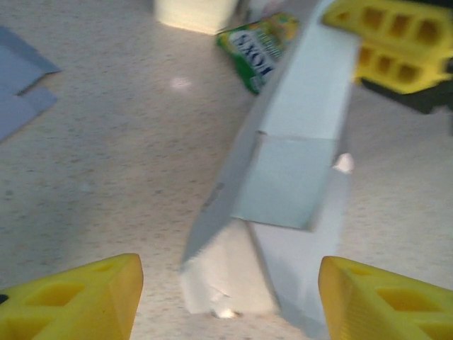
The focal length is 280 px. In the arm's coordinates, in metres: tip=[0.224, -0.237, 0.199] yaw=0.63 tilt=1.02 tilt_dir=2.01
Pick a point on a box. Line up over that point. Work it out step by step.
Box: pixel (290, 163)
Spot straight below the gripper: (170, 303)
Error right in the image ≈ 0.013 m
Error up in the image ≈ 0.030 m
Image right, in the arm's axes = (cos(yaw), sin(yaw)) = (cos(0.63), sin(0.63)) = (0.808, 0.589)
Image up, in the arm's axes = (-sin(yaw), cos(yaw)) = (-0.589, 0.808)
Move = error right × image right + error up × image up = 0.013 × (0.808, 0.589) + 0.030 × (-0.589, 0.808) = (-0.007, 0.032) m
Goal = tip + move = (0.224, -0.237) + (-0.007, 0.032) = (0.217, -0.205) m
Length of the move = √((-0.007)² + 0.032²) = 0.033 m
Lined up before moving (within 0.02 m)? 0.033 ≥ 0.02, so no
